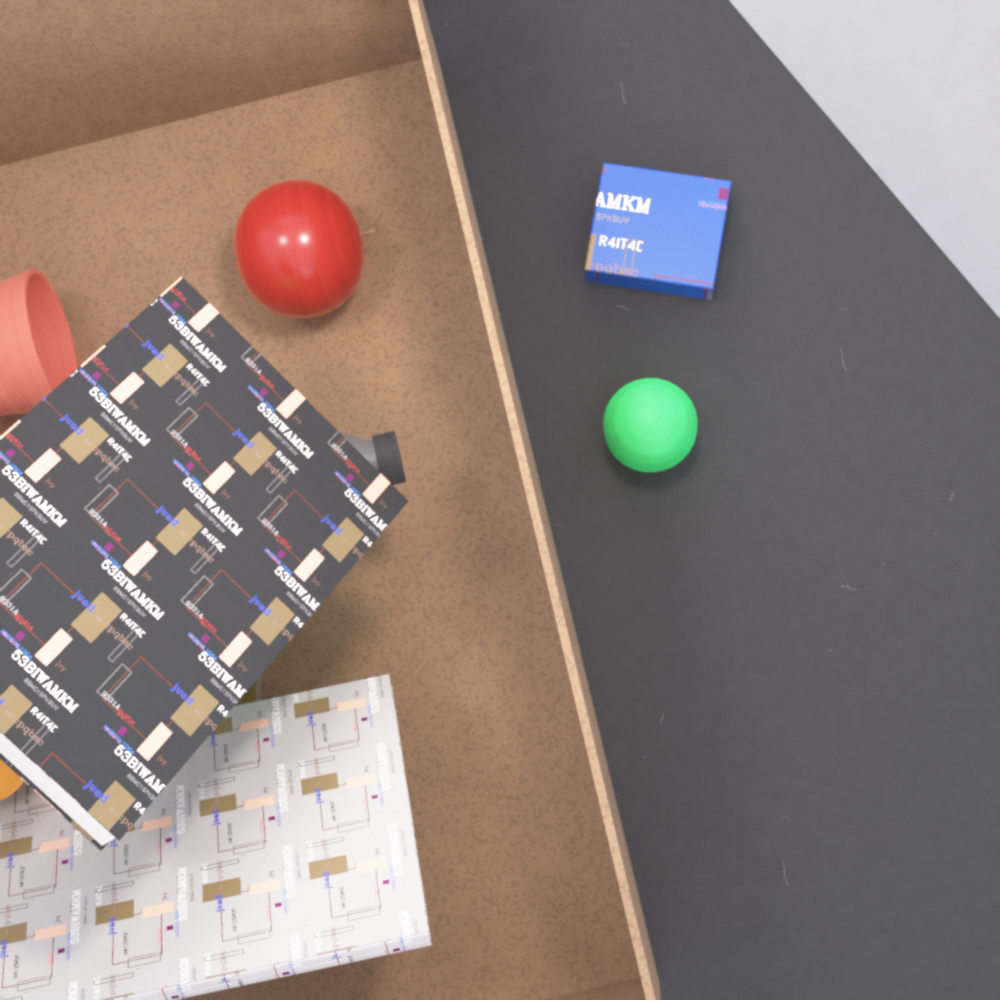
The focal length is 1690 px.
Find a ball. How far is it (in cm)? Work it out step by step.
Location: (650, 425)
Opposite edges: (604, 425), (696, 425)
Apparent span = 696 - 604 = 92 px
Actual span ≈ 5.5 cm
Depth = focal length · actual span / apparent span = 1690 · 5.5 / 92 = 101.0 cm
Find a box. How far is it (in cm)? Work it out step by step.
Location: (657, 231)
Opposite edges: (593, 221), (720, 240)
Apparent span = √((720 - 593)² + (240 - 221)²) = 128 px
Actual span ≈ 7.9 cm
Depth = focal length · actual span / apparent span = 1690 · 7.9 / 128 = 104.3 cm
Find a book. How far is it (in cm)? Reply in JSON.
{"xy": [161, 554], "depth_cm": 82.7}
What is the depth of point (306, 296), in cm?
101.3
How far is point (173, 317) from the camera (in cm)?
87.9
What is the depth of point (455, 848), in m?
1.018
